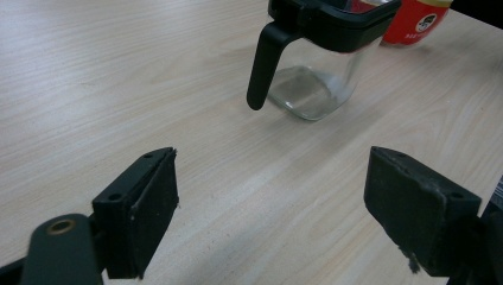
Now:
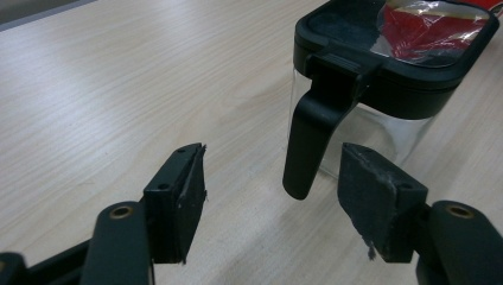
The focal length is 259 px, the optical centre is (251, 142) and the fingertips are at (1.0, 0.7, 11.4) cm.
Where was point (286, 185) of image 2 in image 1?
[248, 99]
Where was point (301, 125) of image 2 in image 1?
[262, 43]
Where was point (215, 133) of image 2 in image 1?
[199, 69]
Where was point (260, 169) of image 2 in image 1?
[230, 97]
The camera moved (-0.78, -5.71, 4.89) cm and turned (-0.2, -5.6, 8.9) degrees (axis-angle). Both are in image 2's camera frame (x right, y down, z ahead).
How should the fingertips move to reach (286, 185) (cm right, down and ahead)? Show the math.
Match in image 1: (248, 99)
Lens distortion: small
With the camera's turn undone = (248, 99) rotated by (0.2, 5.6, -8.9) degrees = (267, 97)
Parallax in y = 97 - 185 = -88 px
Pixels from centre = 97 - 142 = -45 px
Depth = (focal length * move down - pixels from centre * move ahead) / parallax = (259 * (-5.71) - (-45) * 4.89) / (-88) = (-1478.89 - (-220.05)) / (-88) = -1258.84 / (-88) = 14.3 cm
Right of the camera = (x - centre x) * depth / focal length = (286 - 251) * 14.3 / 259 = 1.9 cm
Down from the camera = (y - centre y) * depth / focal length = (185 - 142) * 14.3 / 259 = 2.4 cm
From the fingertips = (right, down, depth) - fingertips = (1.9, 2.4, 14.3) - (1.0, 0.7, 11.4) = (0.9, 1.7, 2.9) cm
Between the fingers? no
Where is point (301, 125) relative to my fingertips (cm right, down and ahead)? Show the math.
Match in image 1: (262, 43)
Lens distortion: small
With the camera's turn undone = (262, 43) rotated by (0.2, 5.6, -8.9) degrees = (272, 39)
Parallax in y = 39 - 125 = -86 px
Pixels from centre = 39 - 142 = -103 px
Depth = (focal length * move down - pixels from centre * move ahead) / parallax = (259 * (-5.71) - (-103) * 4.89) / (-86) = (-1478.89 - (-503.67)) / (-86) = -975.22 / (-86) = 11.3 cm
Right of the camera = (x - centre x) * depth / focal length = (301 - 251) * 11.3 / 259 = 2.2 cm
Down from the camera = (y - centre y) * depth / focal length = (125 - 142) * 11.3 / 259 = -0.7 cm
From the fingertips = (right, down, depth) - fingertips = (2.2, -0.7, 11.3) - (1.0, 0.7, 11.4) = (1.2, -1.4, -0.1) cm
Between the fingers? maybe
